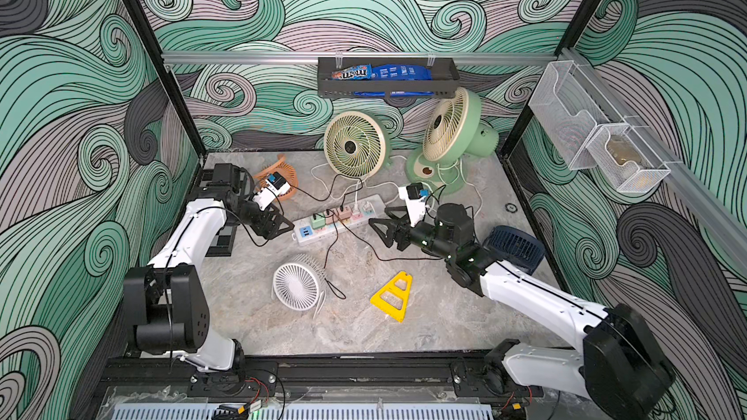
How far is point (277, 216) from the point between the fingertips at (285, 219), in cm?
9.1
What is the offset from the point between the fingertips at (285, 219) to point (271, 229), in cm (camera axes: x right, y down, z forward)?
-1.8, 1.1, -9.5
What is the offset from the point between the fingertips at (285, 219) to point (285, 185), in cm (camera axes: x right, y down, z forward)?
1.0, -9.2, -7.6
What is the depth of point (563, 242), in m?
0.967
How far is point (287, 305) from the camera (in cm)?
81.5
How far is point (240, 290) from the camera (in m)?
0.887
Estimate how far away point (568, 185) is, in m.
0.948
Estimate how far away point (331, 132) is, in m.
1.104
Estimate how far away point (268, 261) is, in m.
0.945
